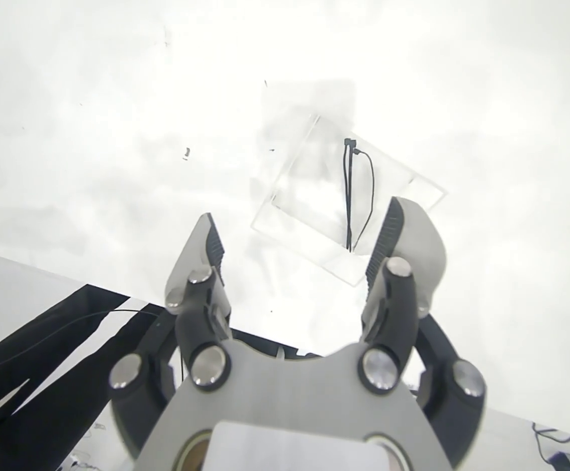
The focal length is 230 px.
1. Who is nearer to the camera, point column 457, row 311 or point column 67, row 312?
point column 457, row 311
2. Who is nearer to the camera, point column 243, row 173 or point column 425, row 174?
point column 425, row 174
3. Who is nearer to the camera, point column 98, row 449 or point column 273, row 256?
point column 273, row 256
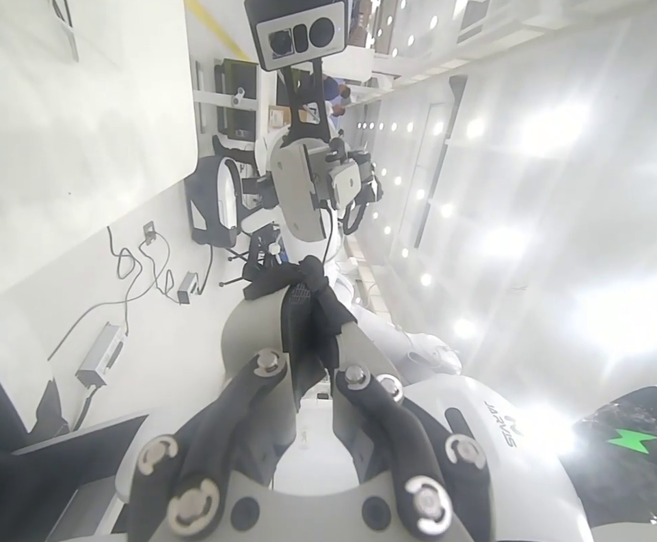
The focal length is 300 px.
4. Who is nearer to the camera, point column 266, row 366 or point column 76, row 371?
point column 266, row 366
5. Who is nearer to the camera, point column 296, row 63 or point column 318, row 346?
point column 318, row 346
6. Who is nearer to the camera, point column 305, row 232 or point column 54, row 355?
point column 305, row 232
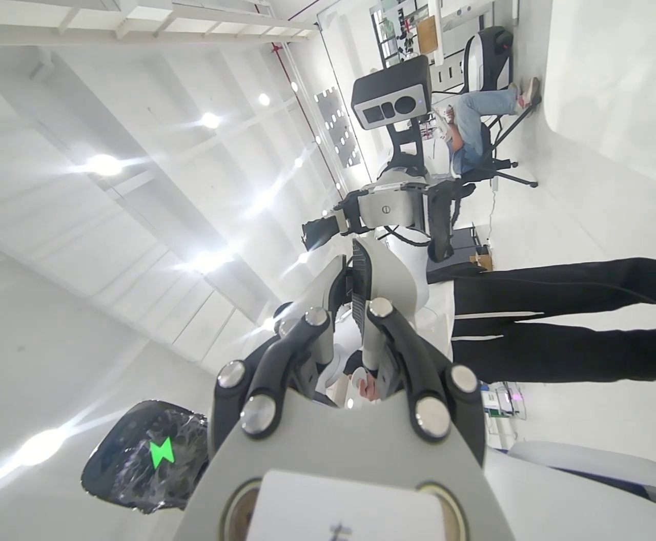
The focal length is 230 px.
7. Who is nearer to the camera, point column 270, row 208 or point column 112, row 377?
point column 112, row 377
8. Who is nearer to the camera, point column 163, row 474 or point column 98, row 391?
point column 163, row 474
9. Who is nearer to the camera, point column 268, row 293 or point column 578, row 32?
point column 578, row 32
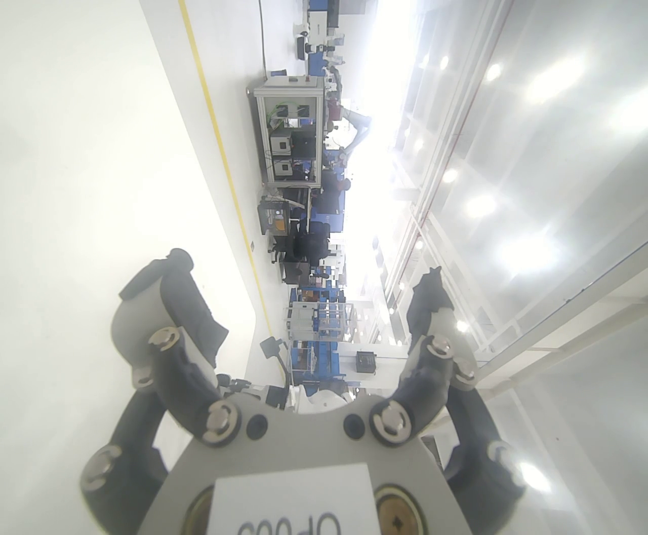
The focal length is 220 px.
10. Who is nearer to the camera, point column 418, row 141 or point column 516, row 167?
point column 516, row 167
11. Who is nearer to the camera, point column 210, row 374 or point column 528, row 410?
point column 210, row 374
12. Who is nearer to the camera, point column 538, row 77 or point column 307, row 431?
point column 307, row 431
